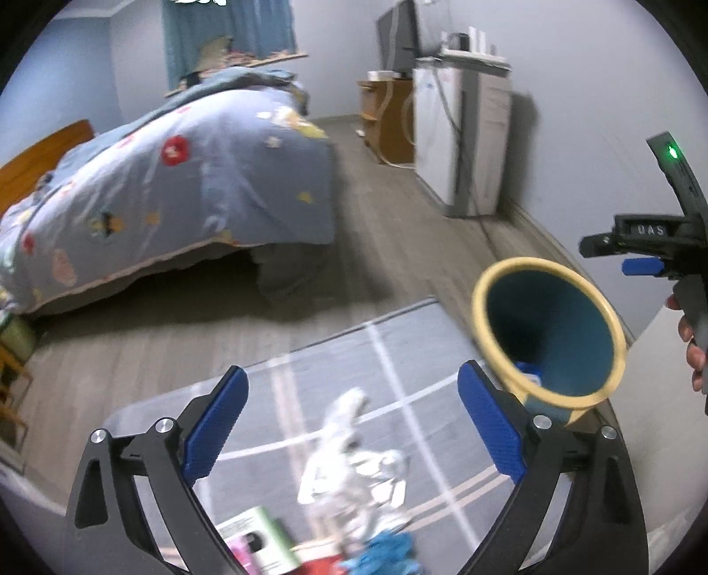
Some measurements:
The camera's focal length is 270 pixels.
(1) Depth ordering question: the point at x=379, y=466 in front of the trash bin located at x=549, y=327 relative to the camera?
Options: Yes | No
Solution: Yes
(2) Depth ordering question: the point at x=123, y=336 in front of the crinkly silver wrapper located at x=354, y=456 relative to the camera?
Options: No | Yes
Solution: No
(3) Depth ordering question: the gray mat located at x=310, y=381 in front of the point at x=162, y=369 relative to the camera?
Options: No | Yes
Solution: Yes
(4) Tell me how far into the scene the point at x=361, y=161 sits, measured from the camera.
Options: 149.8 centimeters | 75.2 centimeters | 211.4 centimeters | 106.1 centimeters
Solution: 149.8 centimeters
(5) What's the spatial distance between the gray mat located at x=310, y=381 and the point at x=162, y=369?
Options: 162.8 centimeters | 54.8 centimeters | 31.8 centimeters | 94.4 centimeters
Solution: 54.8 centimeters
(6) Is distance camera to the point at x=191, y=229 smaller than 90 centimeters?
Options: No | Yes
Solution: Yes
